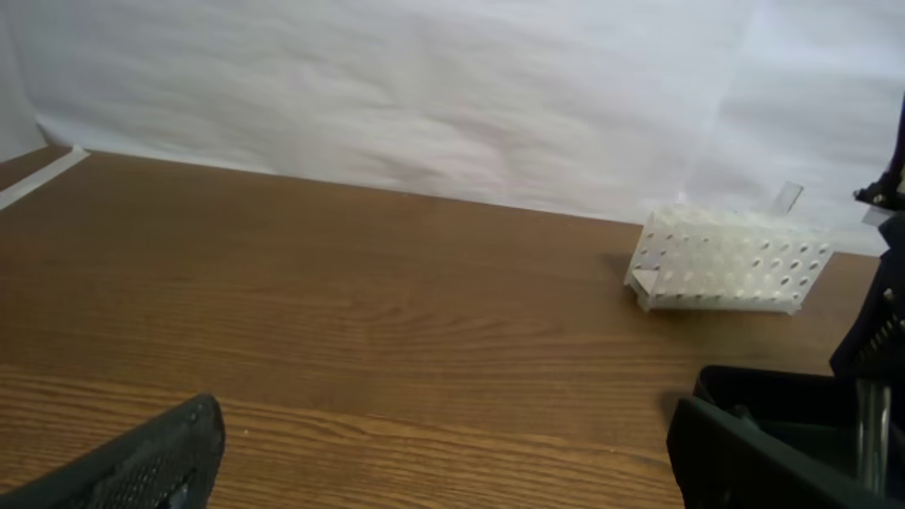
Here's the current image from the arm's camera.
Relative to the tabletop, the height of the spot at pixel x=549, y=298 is 0 inches.
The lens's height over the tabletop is 10 inches.
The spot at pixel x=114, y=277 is 0 inches above the tabletop.
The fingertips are 7 inches off the tabletop.
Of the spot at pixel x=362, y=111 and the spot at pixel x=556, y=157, the spot at pixel x=556, y=157 is lower.
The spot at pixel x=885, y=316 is 5 inches above the tabletop.
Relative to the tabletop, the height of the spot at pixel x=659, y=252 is 2 inches.
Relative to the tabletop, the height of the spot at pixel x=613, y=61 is 8 inches.
